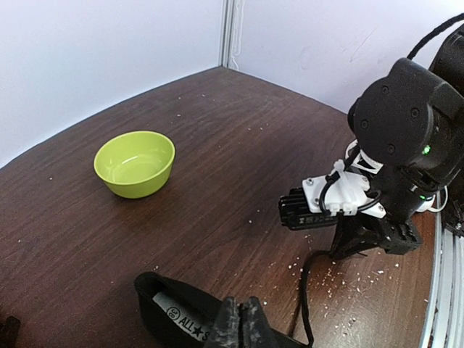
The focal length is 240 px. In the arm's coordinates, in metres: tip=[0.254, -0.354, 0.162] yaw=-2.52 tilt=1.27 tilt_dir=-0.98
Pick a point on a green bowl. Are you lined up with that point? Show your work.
Green bowl: at (135, 163)
Going straight down, the gripper lands: below the picture
Gap right in the picture: about -0.149 m
Gap up in the picture: about 0.242 m
Picture right, in the arm's axes = (cos(yaw), sin(yaw)) = (cos(-2.52), sin(-2.52)) = (-0.813, -0.582)
Picture up, in the arm's axes = (-sin(yaw), cos(yaw)) = (0.582, -0.813)
Move = gap right * picture right + gap up * picture up = -0.149 * (-0.813, -0.582) + 0.242 * (0.582, -0.813) = (0.262, -0.110) m
Goal = tip + move = (0.254, -0.354) + (0.262, -0.110) = (0.516, -0.464) m
Length of the move = sqrt(0.262^2 + (-0.110)^2) = 0.284 m
Lined up (within 0.02 m)? 0.284 >= 0.02, so no
